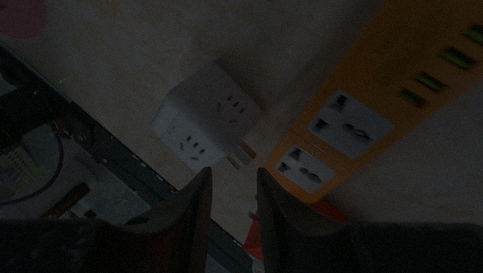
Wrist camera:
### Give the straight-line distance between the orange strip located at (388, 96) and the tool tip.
About 9.0 centimetres.

